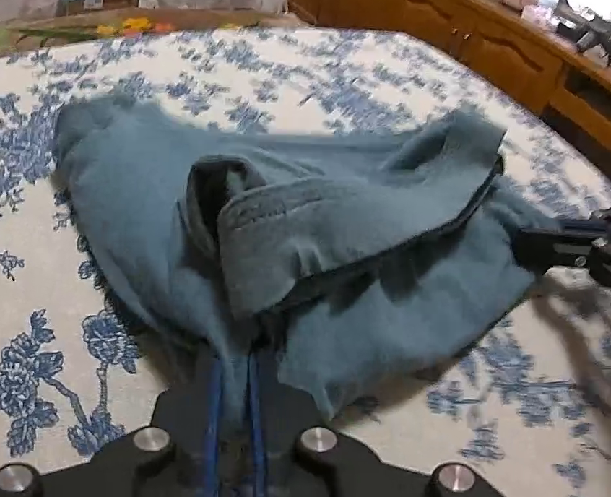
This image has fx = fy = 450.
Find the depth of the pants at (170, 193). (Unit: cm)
15.9 centimeters
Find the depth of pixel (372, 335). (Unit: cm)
14.6 centimeters
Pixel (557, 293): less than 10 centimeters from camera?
nope
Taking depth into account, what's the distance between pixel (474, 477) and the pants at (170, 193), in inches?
5.4 inches
